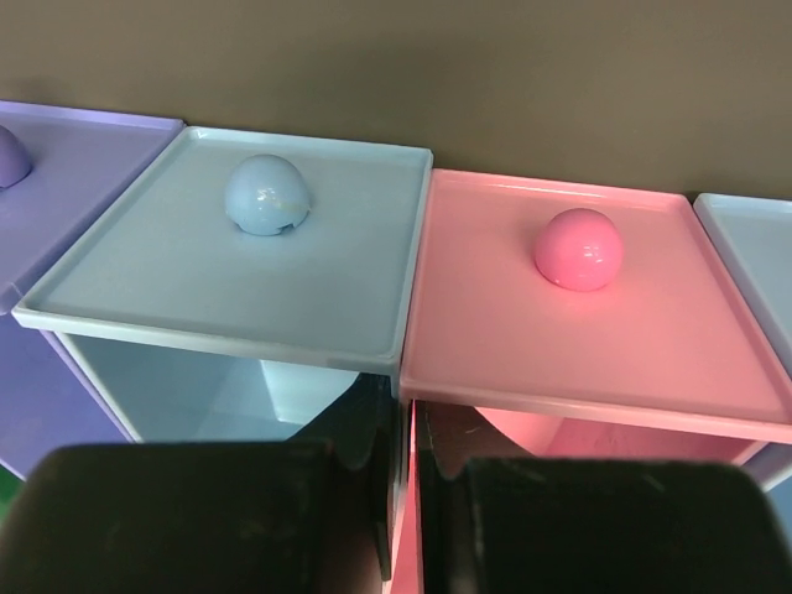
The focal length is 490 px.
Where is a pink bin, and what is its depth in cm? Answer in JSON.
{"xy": [656, 364], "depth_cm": 10.5}
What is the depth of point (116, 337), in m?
0.102
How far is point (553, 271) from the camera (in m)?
0.117
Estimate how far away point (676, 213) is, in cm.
14.4
